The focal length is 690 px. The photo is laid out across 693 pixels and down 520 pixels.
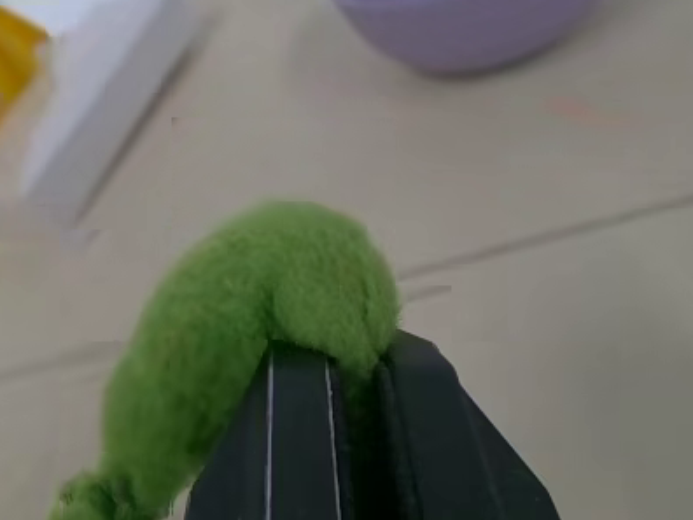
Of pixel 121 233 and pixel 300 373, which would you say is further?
pixel 121 233

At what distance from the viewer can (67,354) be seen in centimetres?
29.6

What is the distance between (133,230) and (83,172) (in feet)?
0.21

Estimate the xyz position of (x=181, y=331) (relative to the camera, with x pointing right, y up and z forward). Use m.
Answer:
(-0.020, -0.009, 0.081)

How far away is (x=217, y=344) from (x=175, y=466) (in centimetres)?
1.7

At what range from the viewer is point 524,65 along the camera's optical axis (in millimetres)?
320

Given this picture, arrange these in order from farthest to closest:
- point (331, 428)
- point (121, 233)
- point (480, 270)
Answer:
point (121, 233) → point (480, 270) → point (331, 428)

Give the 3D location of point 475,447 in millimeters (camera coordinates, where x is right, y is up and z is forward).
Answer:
(12, -18, 67)

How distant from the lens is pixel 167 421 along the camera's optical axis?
0.08 metres

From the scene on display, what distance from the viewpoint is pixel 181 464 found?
8.4cm

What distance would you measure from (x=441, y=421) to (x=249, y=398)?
0.02 m

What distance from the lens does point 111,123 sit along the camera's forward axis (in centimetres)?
40.9

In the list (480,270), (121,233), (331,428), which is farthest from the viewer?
(121,233)

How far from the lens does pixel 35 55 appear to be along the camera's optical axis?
53.3cm

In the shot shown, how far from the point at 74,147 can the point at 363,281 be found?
341mm

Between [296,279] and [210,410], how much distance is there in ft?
0.06

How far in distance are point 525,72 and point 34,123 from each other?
0.919 feet

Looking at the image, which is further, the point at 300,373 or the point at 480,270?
the point at 480,270

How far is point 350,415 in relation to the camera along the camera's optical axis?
0.08 m

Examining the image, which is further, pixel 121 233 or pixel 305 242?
pixel 121 233

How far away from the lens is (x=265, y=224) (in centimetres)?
8.8

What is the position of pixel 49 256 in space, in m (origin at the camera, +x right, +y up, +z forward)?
(-0.160, 0.002, 0.363)

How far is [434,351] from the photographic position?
0.267 feet
